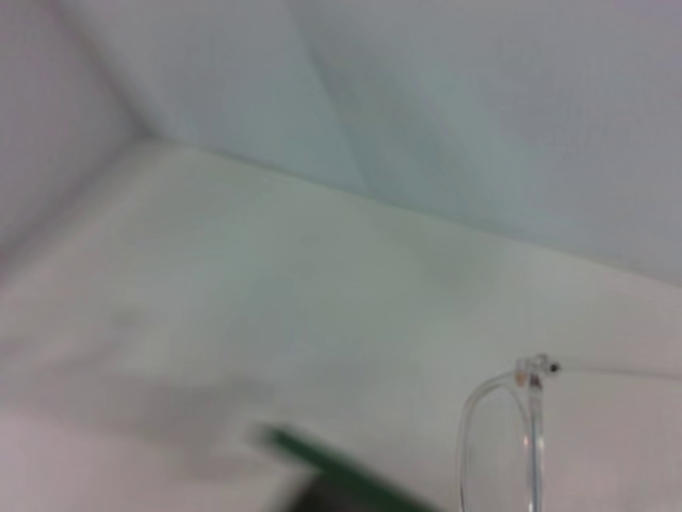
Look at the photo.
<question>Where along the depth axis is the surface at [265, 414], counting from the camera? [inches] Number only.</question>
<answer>18.7</answer>
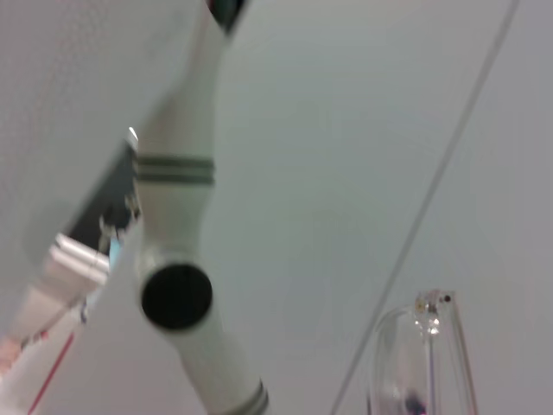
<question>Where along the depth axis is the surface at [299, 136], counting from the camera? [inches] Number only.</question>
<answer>29.9</answer>
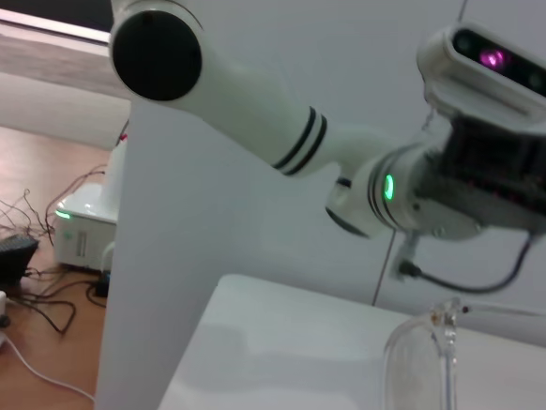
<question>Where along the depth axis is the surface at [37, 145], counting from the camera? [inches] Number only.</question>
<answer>93.8</answer>
